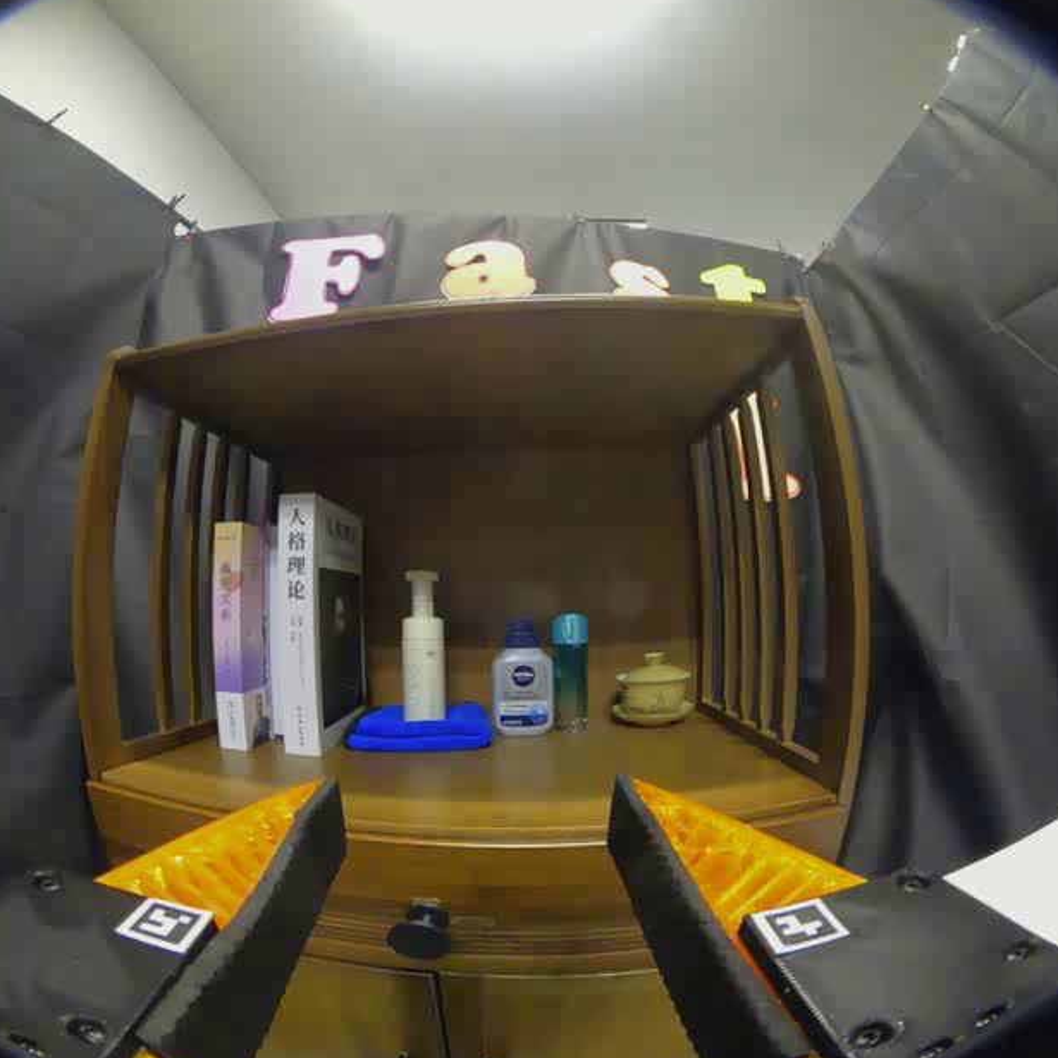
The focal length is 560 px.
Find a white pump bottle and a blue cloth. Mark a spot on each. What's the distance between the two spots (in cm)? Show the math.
White pump bottle: pixel (420, 628), depth ≈ 56.9 cm
Blue cloth: pixel (382, 731), depth ≈ 49.8 cm
Gap in the image plane ≈ 10.8 cm
Depth gap = 56.9 - 49.8 = 7.1 cm
Distance = √(gap in the image plane² + depth gap²) = √(10.8² + 7.1²) = 12.9 cm
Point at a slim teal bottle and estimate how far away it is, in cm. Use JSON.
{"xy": [566, 637], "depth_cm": 56.7}
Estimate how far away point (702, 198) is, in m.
2.120
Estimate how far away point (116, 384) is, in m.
0.380
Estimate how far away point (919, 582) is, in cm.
87.9
